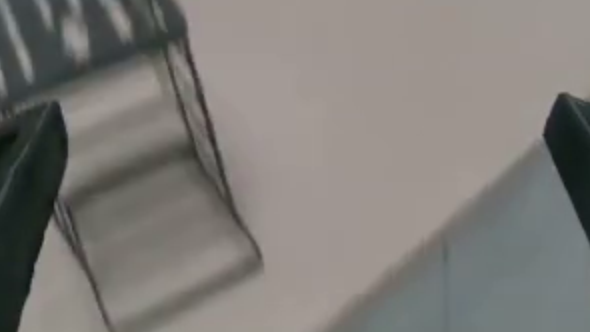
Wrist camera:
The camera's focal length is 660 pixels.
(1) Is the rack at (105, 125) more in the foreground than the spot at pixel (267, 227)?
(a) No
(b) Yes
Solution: a
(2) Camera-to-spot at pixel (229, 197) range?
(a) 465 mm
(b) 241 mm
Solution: a
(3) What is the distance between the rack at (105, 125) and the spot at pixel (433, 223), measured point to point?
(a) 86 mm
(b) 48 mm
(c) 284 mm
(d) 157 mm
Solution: c
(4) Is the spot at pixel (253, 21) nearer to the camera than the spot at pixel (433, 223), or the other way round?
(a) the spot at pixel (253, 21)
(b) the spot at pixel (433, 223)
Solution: b
